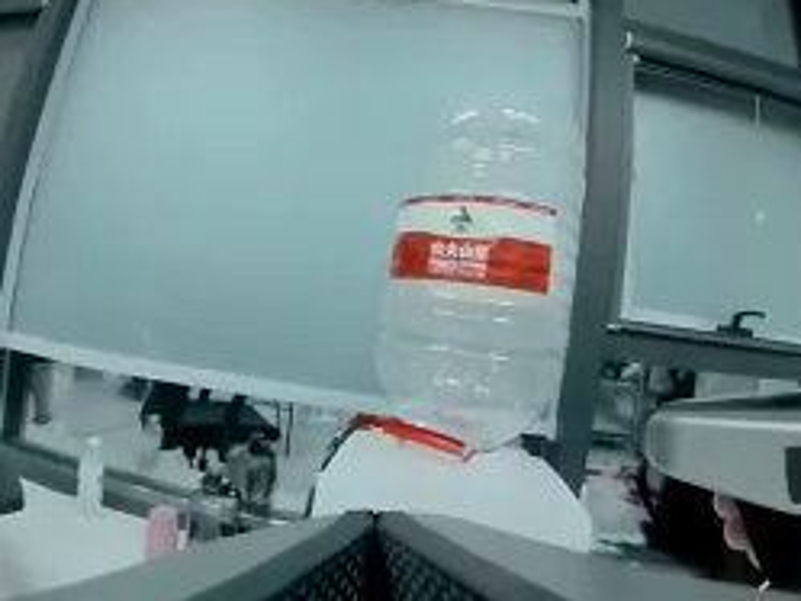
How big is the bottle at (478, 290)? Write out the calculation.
Real size ≈ 37.9 cm
Opposite edges: (458, 437), (505, 109)
Size in the image = √((505 − 458)² + (437 − 109)²) = 331 px
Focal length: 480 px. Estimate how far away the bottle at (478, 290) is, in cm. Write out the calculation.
Depth = focal length × real size / size in the image = 480 × 37.9 / 331 = 55.0 cm
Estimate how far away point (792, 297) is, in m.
1.144
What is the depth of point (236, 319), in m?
1.240
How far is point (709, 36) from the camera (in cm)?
126.4
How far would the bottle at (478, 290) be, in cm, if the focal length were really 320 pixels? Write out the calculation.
Depth = focal length × real size / size in the image = 320 × 37.9 / 331 = 36.6 cm
